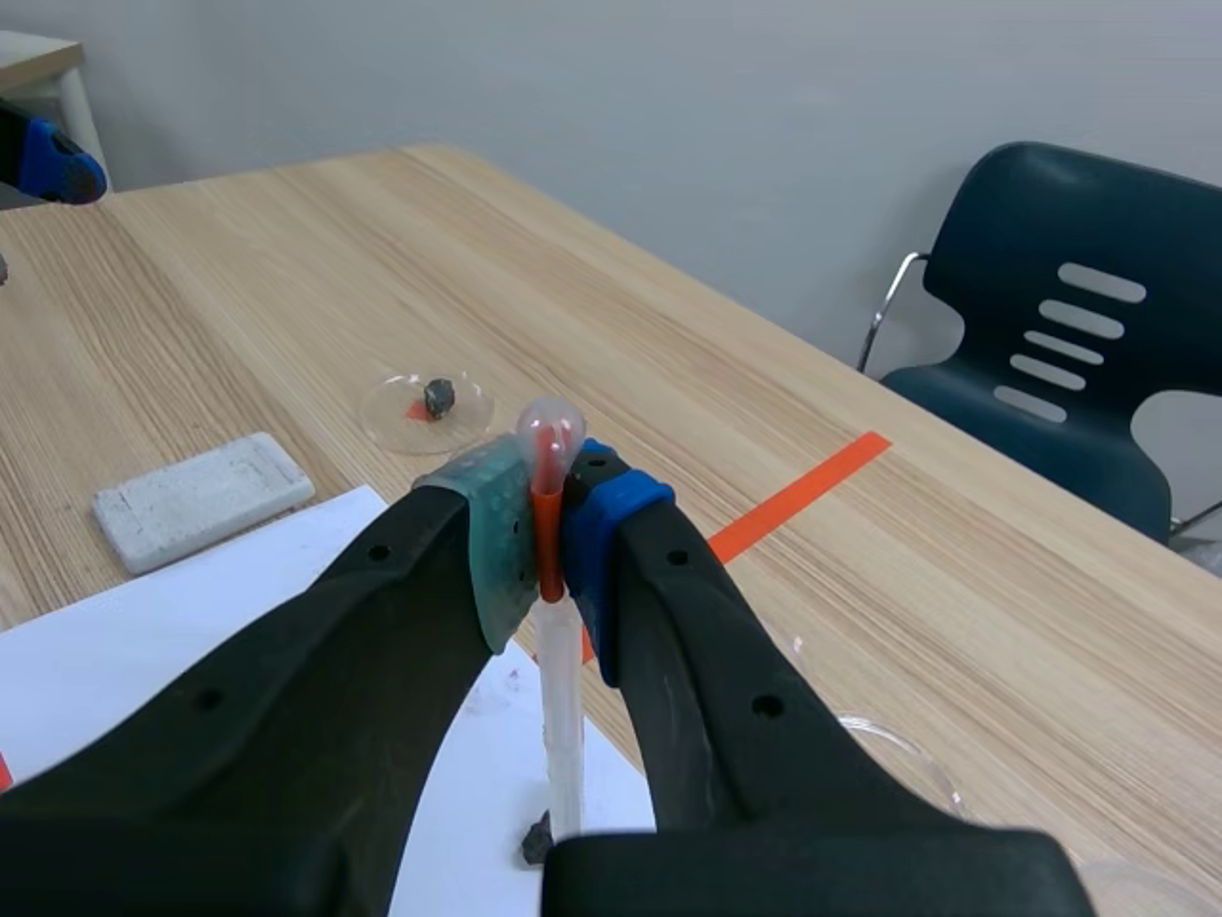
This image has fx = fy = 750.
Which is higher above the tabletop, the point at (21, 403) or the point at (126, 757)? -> the point at (126, 757)
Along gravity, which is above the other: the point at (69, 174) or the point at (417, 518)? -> the point at (417, 518)
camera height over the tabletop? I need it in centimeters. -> around 32.6 cm
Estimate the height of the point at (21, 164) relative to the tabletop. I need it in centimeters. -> around 19.7 cm
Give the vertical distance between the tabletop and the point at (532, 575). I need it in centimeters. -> around 23.1 cm
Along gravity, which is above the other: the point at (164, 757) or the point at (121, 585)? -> the point at (164, 757)
